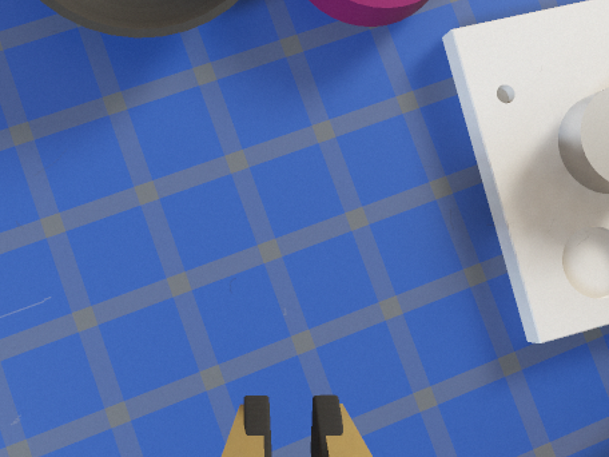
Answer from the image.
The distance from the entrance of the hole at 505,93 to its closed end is 0.2in.
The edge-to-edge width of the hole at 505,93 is 0.3in.
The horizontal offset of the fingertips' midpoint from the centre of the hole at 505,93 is 5.5in.
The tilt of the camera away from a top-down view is 12°.
